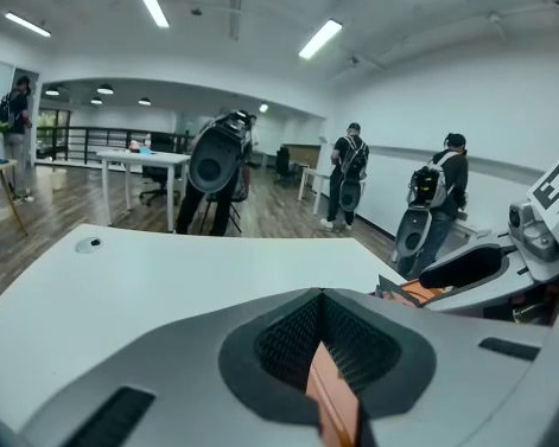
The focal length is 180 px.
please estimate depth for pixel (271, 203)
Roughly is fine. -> Approx. 11ft.
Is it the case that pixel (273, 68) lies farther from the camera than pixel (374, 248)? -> Yes.
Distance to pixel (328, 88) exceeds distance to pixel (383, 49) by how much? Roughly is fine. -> Approx. 6ft.
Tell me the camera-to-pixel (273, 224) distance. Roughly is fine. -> Approx. 8ft.
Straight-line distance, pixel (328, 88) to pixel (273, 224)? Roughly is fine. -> Approx. 13ft.
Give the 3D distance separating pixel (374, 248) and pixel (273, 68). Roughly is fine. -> Approx. 14ft.
